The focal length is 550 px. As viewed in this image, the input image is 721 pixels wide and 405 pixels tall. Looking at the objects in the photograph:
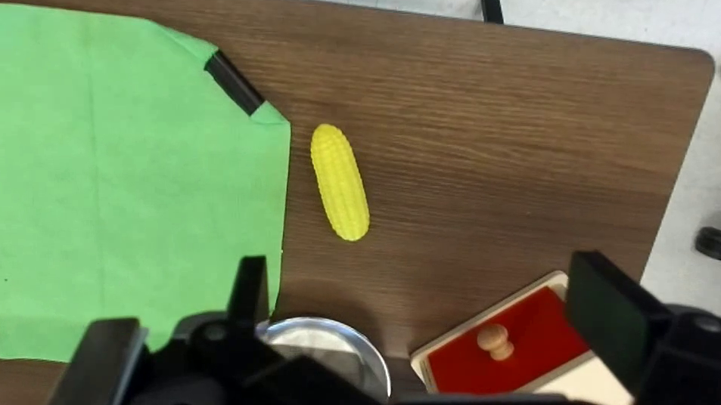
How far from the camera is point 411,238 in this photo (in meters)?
0.457

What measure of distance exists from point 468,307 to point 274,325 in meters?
0.167

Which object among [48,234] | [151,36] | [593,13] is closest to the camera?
[151,36]

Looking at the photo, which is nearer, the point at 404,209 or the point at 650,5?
the point at 404,209

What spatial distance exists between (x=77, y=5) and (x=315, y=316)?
0.306 m

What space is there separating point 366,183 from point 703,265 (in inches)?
45.31

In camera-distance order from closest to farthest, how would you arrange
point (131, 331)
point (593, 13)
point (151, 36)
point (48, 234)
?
point (131, 331) < point (151, 36) < point (48, 234) < point (593, 13)

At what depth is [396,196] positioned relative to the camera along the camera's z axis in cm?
44.6

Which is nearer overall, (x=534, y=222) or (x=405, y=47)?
(x=405, y=47)

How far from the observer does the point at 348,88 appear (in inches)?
16.49

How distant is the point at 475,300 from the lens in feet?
1.562

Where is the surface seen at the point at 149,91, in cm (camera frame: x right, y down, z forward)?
(-16.0, -8.4, 41.4)

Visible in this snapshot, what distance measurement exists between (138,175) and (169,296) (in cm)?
10.8

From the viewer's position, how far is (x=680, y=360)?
104mm

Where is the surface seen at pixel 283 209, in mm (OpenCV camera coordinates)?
(-63, 6, 446)

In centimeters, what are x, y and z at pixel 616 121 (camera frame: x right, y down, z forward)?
(19.2, -6.1, 43.3)

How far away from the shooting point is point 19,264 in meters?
0.453

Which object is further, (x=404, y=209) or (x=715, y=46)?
(x=715, y=46)

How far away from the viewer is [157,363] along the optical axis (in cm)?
10.9

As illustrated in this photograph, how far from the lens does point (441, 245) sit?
459 mm

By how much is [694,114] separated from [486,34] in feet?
0.558

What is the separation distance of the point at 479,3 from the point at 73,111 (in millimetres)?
869

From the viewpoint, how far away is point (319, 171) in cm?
40.2
